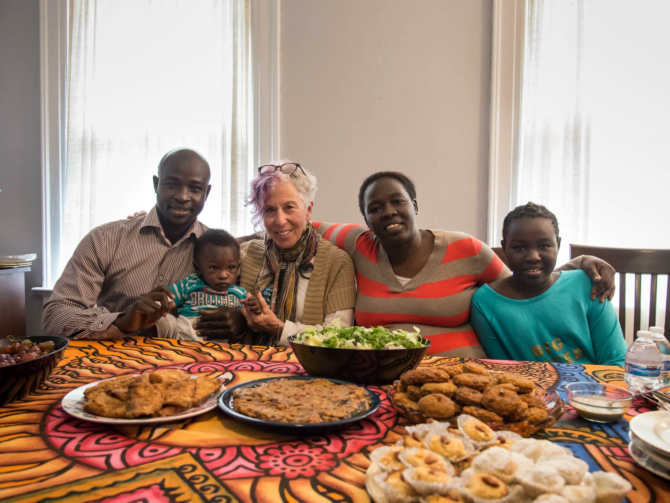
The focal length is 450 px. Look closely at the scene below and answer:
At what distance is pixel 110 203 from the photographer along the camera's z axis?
12.5 feet

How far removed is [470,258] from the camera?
6.97ft

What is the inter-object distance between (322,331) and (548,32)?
10.1 ft

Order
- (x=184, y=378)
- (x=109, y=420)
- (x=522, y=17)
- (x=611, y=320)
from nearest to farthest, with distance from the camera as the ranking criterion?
(x=109, y=420), (x=184, y=378), (x=611, y=320), (x=522, y=17)

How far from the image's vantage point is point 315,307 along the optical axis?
6.89 feet

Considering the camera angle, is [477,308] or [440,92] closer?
[477,308]

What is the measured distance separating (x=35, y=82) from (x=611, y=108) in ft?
15.0

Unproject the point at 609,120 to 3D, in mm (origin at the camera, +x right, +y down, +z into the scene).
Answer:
(1974, -938, 3246)

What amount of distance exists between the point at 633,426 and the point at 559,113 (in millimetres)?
3011

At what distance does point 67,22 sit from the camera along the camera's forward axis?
147 inches

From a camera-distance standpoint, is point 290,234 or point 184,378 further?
point 290,234

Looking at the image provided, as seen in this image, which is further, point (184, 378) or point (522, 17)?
point (522, 17)

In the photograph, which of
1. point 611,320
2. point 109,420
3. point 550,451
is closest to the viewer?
point 550,451

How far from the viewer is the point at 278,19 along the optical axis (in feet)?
11.5

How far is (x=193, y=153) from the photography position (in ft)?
7.37

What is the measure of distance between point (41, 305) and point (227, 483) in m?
3.87

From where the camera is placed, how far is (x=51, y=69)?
147 inches

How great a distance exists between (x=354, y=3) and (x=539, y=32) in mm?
1377

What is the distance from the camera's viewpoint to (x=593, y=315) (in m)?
1.87

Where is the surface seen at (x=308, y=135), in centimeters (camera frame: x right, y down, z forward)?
(-21, -92, 356)

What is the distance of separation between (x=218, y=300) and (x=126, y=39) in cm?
288

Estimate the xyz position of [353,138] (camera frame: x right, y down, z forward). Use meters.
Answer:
(0.14, -0.88, 3.50)

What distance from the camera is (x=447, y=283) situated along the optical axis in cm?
206
